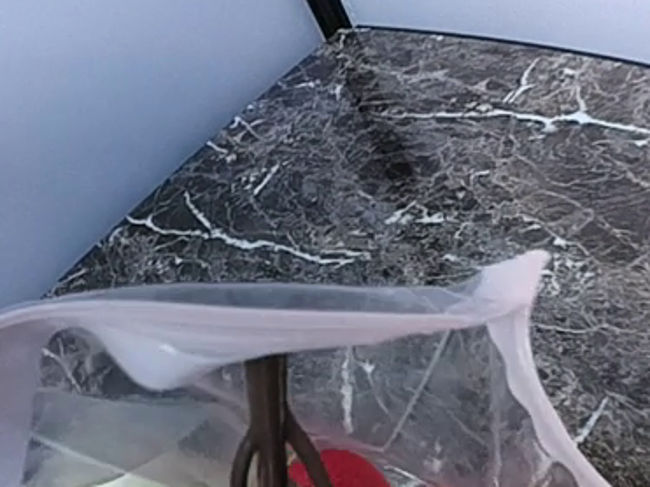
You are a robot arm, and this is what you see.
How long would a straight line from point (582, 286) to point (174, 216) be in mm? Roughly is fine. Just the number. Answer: 373
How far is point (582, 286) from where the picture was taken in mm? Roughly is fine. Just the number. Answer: 336
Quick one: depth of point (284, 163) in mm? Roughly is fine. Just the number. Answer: 544
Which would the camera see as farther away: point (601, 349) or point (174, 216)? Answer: point (174, 216)
